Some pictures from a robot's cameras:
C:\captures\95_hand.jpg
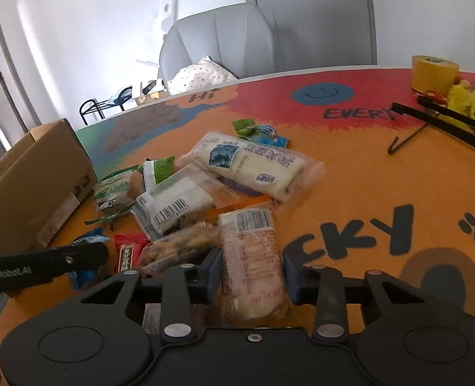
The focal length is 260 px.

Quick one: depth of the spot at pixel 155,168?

About 0.258 metres

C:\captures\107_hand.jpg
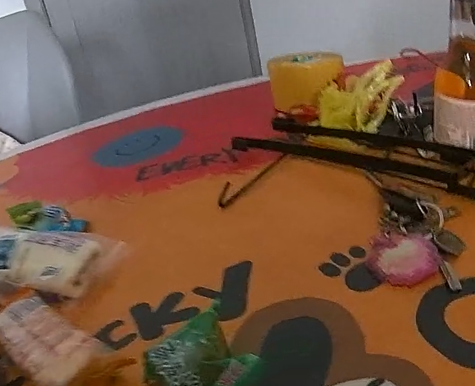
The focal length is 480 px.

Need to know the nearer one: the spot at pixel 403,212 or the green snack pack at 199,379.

The green snack pack at 199,379

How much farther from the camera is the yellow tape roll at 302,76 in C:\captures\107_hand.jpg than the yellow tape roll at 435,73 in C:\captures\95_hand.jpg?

0.215 metres

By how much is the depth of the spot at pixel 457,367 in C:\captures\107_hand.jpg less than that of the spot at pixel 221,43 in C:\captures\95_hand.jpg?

0.738 metres

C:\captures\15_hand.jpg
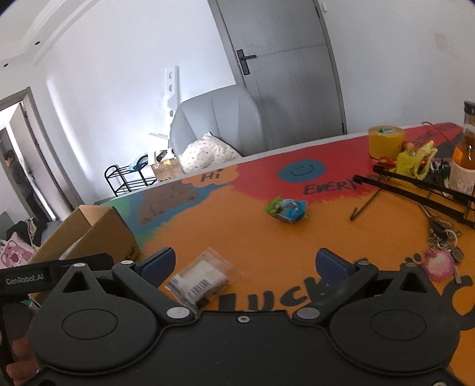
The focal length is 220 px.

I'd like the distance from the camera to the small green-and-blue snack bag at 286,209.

About 0.312 metres

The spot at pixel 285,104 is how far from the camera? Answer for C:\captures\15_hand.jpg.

About 1.834 metres

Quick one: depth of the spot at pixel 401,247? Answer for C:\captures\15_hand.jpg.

About 0.215 metres

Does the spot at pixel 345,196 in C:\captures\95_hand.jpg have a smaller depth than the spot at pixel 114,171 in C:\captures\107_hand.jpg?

Yes

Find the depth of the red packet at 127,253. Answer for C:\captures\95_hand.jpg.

About 0.188 metres

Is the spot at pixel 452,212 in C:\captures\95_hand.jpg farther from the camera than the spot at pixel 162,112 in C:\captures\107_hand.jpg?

No

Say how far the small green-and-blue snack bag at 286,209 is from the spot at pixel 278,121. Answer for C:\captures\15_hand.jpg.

About 1.781 metres

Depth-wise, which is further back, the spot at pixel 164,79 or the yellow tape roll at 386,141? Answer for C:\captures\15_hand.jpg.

The spot at pixel 164,79

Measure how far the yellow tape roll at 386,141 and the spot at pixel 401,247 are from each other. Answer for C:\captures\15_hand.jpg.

About 0.227 metres

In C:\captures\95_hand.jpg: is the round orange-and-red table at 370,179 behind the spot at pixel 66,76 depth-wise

No

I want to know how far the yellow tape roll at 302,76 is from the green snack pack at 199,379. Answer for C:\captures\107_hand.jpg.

About 0.361 metres

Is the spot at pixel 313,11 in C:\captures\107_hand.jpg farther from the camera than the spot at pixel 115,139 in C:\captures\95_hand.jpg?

Yes

